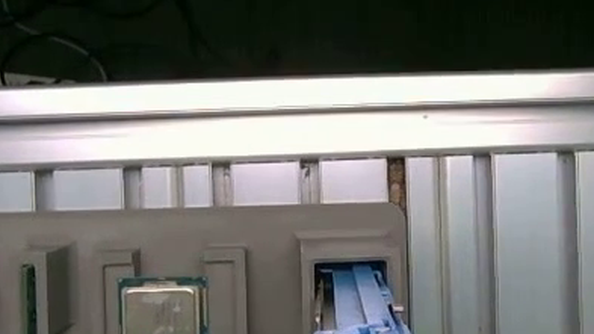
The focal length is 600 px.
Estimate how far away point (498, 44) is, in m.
1.116
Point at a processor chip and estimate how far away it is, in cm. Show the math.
Position in the image: (162, 310)
Edges: (121, 321), (204, 321)
Apparent size = 204 − 121 = 83 px
True size ≈ 3.5 cm
Depth = focal length × true size / apparent size = 600 × 3.5 / 83 = 25.3 cm
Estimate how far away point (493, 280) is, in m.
0.279
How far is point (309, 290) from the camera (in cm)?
23.9
